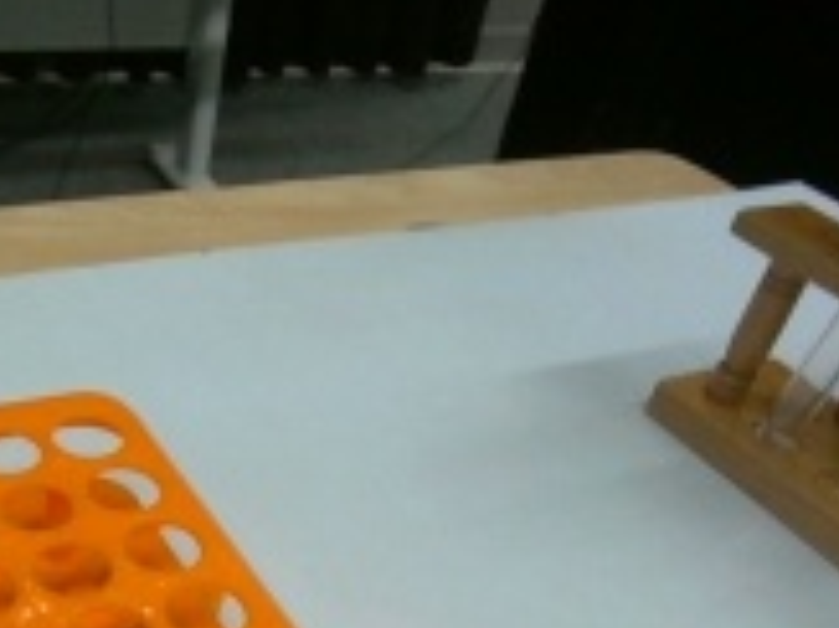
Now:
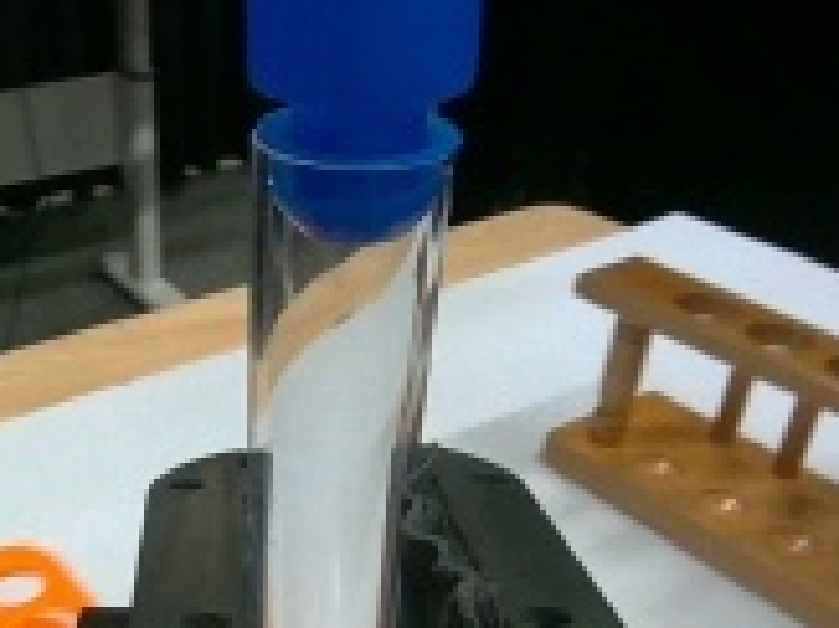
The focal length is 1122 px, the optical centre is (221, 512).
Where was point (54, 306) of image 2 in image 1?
[99, 184]
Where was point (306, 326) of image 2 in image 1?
moved
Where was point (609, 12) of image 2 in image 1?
out of view
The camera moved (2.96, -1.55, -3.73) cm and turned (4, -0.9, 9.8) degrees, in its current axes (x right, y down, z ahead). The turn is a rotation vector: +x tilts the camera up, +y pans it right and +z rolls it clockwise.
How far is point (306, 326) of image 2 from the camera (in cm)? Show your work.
Match in image 1: it moved, so can't triangulate
Depth ≈ 7.1 cm
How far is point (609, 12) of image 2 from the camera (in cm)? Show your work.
Match in image 1: out of view, so can't triangulate
Depth ≈ 133.4 cm
